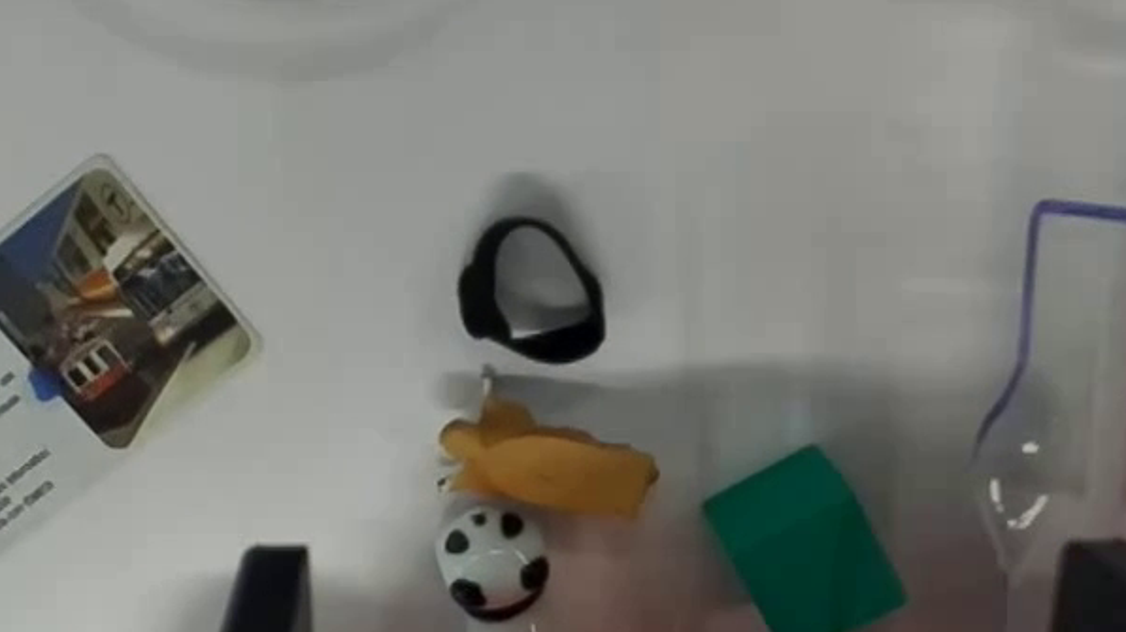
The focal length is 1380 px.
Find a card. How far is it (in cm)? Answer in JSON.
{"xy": [53, 353], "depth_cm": 30.1}
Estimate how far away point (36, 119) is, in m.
0.284
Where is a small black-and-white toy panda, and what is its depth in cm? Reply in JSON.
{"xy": [489, 542], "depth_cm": 30.1}
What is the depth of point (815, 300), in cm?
29.9
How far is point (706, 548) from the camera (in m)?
0.320
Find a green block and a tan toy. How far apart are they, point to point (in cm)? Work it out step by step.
Green block: pixel (791, 523), depth ~ 28.8 cm
Tan toy: pixel (540, 466), depth ~ 29.6 cm
Difference across the image ~ 5.3 cm
Depth difference = 29.6 - 28.8 = 0.8 cm
Total distance = sqrt(difference across the image**2 + depth difference**2) = sqrt(5.3**2 + 0.8**2) = 5.4 cm
